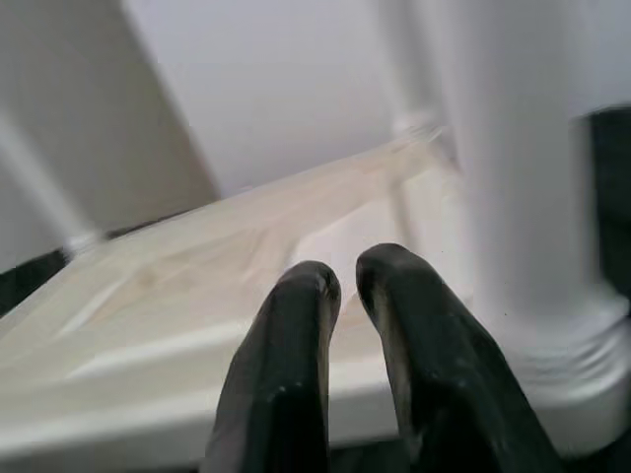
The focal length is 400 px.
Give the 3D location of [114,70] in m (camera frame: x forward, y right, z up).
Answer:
(0.829, -0.418, 0.333)

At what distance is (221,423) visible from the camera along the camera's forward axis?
0.205ft

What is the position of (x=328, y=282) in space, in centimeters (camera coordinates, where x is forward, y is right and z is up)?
(9.2, 0.3, -1.2)

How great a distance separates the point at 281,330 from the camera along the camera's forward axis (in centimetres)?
6.7

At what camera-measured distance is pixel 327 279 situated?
0.302 feet

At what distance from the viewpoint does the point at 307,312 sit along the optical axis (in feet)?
0.234

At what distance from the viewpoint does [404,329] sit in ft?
0.222

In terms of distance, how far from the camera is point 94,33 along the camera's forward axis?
2.685 ft

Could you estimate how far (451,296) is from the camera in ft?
0.242

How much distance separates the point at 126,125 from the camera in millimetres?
845

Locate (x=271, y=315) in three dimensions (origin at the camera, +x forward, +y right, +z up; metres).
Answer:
(0.071, -0.008, -0.015)

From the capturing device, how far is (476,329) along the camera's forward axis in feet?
0.220
